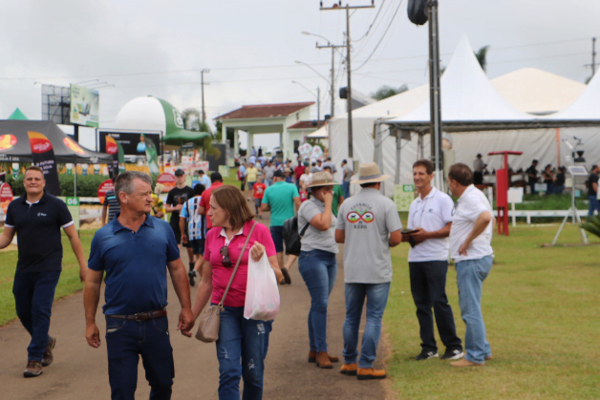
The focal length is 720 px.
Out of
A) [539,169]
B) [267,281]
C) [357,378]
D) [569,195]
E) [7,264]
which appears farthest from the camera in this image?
[539,169]

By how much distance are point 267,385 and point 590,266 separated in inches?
388

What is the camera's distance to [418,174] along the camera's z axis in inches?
283

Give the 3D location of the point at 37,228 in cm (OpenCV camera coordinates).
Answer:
(-250, 27, 688)

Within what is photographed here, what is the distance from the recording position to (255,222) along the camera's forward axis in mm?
4924

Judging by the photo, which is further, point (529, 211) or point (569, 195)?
point (569, 195)

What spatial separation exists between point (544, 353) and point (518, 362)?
1.75 ft

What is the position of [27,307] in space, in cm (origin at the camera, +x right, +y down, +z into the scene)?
(-263, 104, 695)

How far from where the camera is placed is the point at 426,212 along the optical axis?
712 cm

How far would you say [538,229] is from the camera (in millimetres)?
22434

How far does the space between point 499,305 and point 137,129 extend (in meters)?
52.1

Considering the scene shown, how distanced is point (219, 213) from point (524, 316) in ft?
20.3

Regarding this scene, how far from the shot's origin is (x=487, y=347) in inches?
278

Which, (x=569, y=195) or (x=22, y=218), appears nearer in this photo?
(x=22, y=218)

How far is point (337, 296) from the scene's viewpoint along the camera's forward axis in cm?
1154

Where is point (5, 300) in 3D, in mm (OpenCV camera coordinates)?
(-4582, 1560, 11199)

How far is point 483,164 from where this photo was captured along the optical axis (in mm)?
32946

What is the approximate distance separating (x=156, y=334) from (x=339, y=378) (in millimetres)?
2659

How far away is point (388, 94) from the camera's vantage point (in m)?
69.9

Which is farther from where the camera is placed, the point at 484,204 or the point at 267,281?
the point at 484,204

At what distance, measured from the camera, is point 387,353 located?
7.69 metres

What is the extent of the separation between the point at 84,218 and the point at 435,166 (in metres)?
15.9

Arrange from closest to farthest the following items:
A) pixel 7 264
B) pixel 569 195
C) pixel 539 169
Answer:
pixel 7 264 → pixel 569 195 → pixel 539 169
